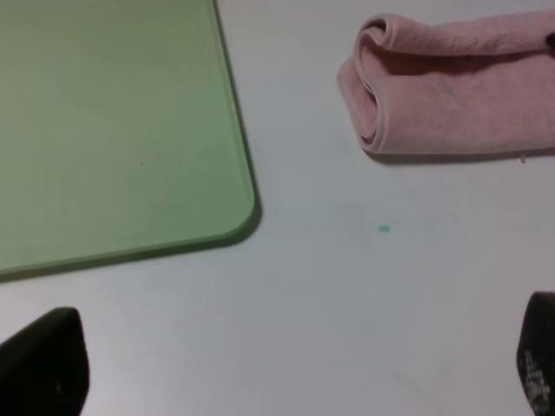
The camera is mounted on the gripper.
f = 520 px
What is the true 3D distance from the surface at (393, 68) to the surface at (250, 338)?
Somewhere around 22.0 cm.

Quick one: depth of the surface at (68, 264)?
It's 33.8 cm away.

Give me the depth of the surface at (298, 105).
Its depth is about 41.1 cm.

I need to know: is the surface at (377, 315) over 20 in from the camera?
Nope.

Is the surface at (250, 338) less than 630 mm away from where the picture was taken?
Yep.

